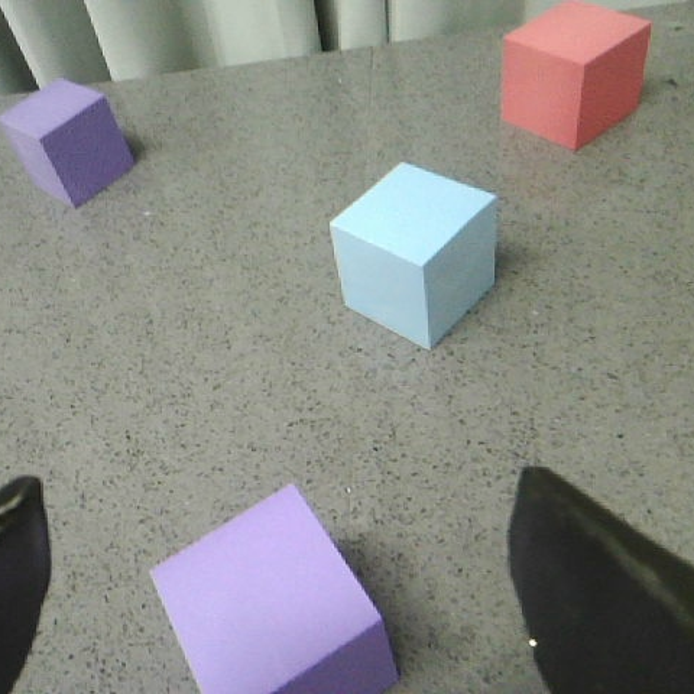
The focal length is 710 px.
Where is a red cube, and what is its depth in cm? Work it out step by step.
Location: (571, 73)
Edge pixels: (503, 55), (641, 92)
Span in the image = √((641 - 503)² + (92 - 55)²) = 143 px
Physical span ≈ 9.2 cm
Depth = focal length × physical span / span in the image = 710 × 9.2 / 143 = 45.7 cm
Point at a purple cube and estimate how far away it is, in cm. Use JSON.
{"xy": [275, 609], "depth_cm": 23.7}
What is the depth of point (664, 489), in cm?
30.0
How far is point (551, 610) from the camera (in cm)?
10.3
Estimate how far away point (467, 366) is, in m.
0.36
